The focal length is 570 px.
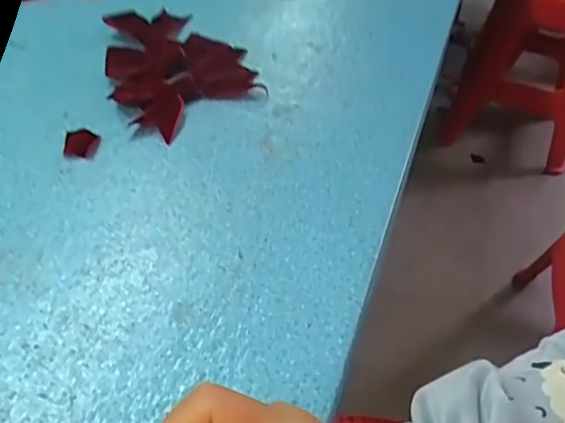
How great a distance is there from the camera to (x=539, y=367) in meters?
0.324

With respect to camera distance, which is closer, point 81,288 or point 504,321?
point 81,288

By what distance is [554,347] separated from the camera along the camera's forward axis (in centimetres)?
33.3

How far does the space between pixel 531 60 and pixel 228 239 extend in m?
2.026

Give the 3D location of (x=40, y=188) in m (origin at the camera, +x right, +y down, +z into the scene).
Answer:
(-0.189, -0.018, 0.438)

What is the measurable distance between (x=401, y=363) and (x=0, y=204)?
3.875 feet

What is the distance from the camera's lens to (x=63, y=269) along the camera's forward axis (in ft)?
1.273

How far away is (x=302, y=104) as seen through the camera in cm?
54.7

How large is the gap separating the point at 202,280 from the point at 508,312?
106.7cm

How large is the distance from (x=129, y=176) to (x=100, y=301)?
4.76 inches

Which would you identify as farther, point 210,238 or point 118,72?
point 118,72

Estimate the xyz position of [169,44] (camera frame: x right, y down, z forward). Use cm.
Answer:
(-11.5, -17.1, 57.3)

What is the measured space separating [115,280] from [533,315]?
1146 mm

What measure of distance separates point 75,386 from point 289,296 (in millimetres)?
147

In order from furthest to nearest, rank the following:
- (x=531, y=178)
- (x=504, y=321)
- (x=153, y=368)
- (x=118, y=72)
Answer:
(x=531, y=178), (x=504, y=321), (x=118, y=72), (x=153, y=368)

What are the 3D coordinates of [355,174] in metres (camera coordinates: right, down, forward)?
(0.063, -0.031, 0.484)

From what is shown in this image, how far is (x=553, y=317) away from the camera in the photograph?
4.213 feet

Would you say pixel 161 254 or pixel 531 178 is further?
pixel 531 178

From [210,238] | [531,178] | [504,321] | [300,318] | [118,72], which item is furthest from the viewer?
[531,178]

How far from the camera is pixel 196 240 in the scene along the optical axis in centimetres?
41.8

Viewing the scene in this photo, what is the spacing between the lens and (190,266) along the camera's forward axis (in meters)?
0.401

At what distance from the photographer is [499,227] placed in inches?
56.32

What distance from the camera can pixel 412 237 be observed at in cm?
130.7
